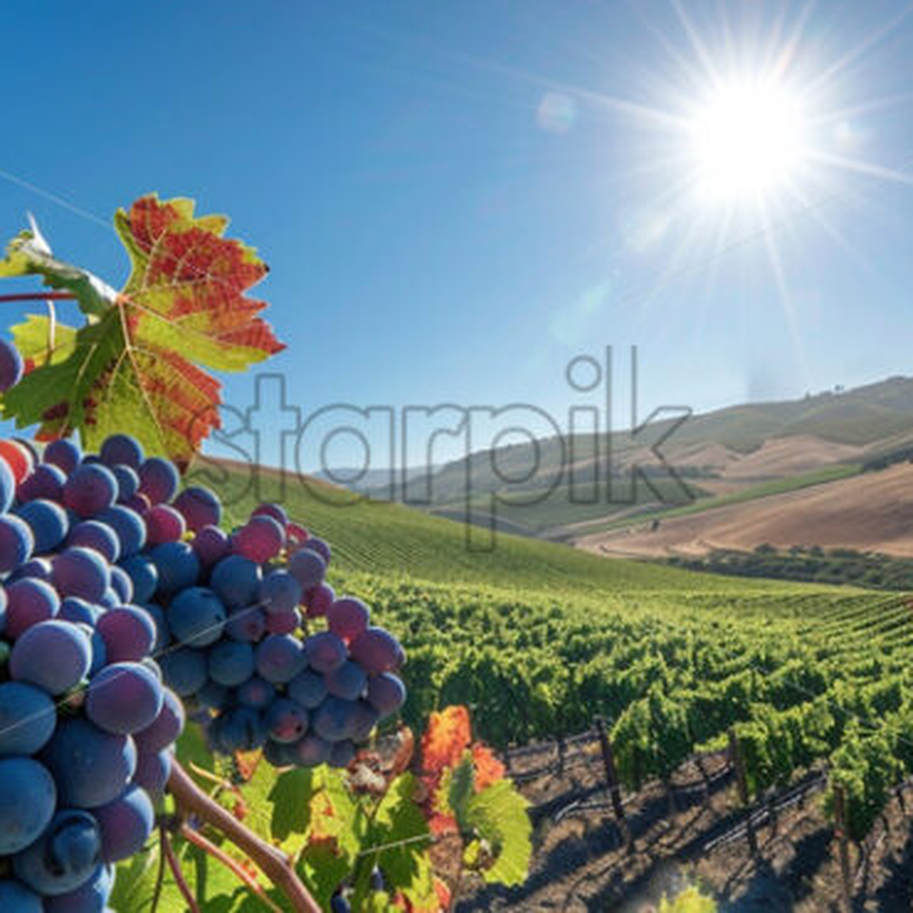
Operator: I'd like to know which is nearer the camera: the point at x=127, y=398 or the point at x=183, y=665. Use a full sentence.
Robot: Checking the point at x=127, y=398 against the point at x=183, y=665, the one with less depth is the point at x=183, y=665.
Operator: Find the distance between the grapevine leaf located at x=141, y=331 and the camera. In cm, please. Use a full sentence.
Robot: The grapevine leaf located at x=141, y=331 sits 24.9 centimeters from the camera.
Operator: Judge whether the point at x=90, y=403 lies more than 40 centimeters away from the camera.
Robot: no
Operator: distance from camera to the point at x=262, y=598 in cm? Use a full sentence.
Robot: Looking through the camera, the point at x=262, y=598 is about 22.8 centimeters away.
Operator: How far is the grapevine leaf located at x=141, y=331 away from the point at x=262, y=598 in cm? Use a full sentence.
Robot: The grapevine leaf located at x=141, y=331 and the point at x=262, y=598 are 7.9 centimeters apart.
